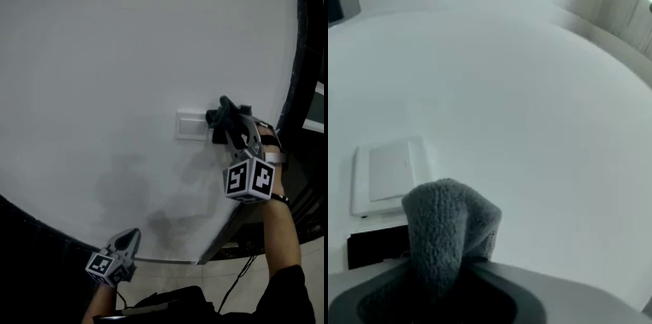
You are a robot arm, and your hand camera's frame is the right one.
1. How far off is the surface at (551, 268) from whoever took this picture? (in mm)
129 mm
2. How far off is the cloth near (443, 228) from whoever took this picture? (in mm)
76 mm
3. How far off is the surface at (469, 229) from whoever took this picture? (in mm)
90 mm
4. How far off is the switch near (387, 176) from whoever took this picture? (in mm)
126 mm
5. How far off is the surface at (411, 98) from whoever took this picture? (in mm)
207 mm
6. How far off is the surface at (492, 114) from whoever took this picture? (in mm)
226 mm
